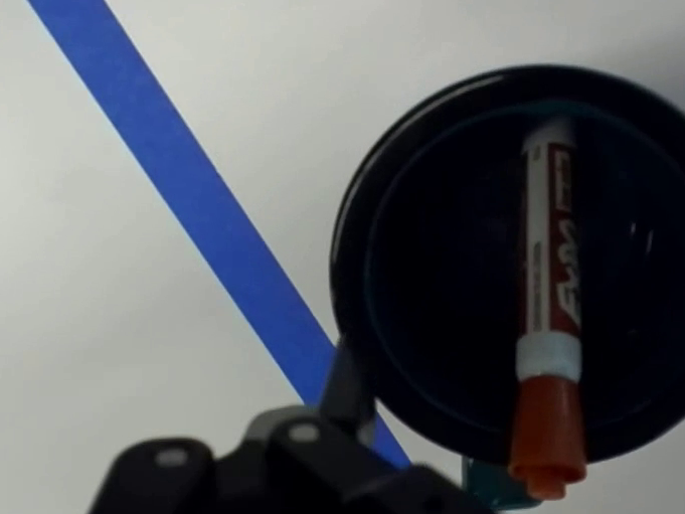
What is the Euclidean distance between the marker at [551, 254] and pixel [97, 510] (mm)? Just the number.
133

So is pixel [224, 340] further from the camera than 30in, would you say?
no

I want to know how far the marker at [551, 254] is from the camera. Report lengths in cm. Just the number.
19

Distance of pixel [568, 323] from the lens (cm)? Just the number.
18

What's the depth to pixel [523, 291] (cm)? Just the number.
19

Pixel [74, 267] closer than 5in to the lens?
no

